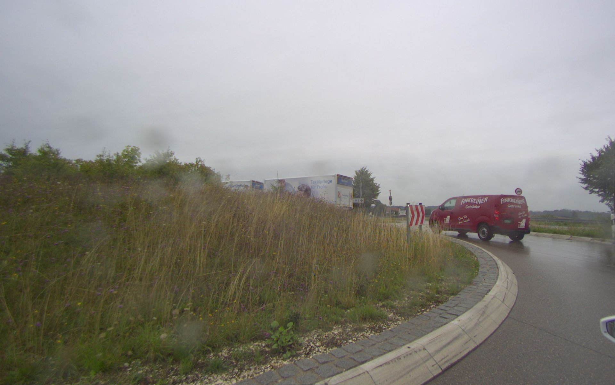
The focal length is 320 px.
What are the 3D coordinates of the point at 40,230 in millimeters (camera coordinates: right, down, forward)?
(-4073, 512, 4768)

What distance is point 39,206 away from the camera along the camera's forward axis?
5.76 m

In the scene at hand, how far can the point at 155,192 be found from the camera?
22.9ft

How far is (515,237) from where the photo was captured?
12.7 m

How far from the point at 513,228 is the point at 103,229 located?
13807 mm

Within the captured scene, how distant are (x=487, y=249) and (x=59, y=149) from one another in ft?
45.1

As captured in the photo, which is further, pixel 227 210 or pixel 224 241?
pixel 227 210

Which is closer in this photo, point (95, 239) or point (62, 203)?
point (95, 239)

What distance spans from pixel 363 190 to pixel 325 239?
110ft

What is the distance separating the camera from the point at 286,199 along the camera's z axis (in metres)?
9.44

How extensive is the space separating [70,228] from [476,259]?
7.88 meters

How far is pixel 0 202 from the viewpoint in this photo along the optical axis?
19.0ft

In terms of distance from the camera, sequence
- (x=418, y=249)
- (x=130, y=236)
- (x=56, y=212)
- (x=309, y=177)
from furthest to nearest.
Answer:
1. (x=309, y=177)
2. (x=418, y=249)
3. (x=56, y=212)
4. (x=130, y=236)

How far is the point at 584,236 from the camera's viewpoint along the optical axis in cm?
1447

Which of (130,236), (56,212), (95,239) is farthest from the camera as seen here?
(56,212)

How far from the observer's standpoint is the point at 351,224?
838cm

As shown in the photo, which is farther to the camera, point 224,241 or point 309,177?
point 309,177

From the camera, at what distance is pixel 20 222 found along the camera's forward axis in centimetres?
485

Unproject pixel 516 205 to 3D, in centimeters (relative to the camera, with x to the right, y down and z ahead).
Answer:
(836, 42, 1278)

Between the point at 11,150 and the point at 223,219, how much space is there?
9542 millimetres

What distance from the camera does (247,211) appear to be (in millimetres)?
6388

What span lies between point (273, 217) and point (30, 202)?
4659 mm

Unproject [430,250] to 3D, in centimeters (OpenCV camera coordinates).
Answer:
(285, 125, 742)
